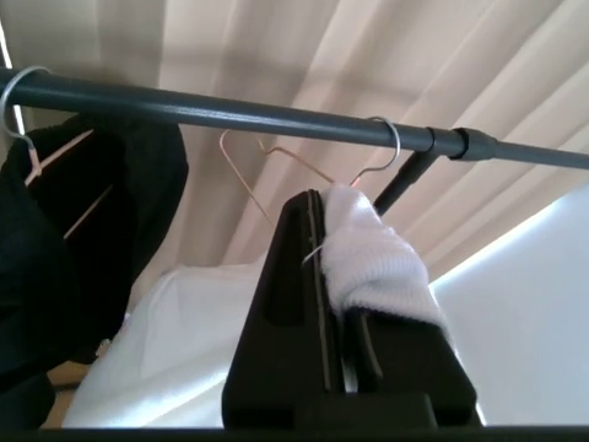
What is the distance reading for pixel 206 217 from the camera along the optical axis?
1002mm

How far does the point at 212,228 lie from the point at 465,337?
1.126 metres

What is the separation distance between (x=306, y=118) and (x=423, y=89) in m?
0.476

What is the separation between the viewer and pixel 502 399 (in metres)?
1.404

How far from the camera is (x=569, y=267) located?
1207 millimetres

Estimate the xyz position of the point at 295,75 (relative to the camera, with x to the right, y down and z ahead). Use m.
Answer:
(0.002, -0.247, 0.675)

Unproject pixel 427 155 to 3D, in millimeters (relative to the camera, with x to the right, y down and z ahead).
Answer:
(146, -73, 438)

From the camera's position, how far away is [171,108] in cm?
27.0

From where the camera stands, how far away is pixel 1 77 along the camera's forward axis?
0.220 metres

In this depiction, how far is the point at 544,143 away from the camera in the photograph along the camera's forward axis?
0.856 metres

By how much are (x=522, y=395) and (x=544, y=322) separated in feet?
0.885

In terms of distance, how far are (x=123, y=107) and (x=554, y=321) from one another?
1.409m

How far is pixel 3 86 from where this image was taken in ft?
0.722

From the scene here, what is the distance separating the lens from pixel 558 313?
4.053 feet

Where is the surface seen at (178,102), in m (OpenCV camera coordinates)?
(-0.079, -0.081, 0.272)

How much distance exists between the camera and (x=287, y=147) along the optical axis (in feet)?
2.695
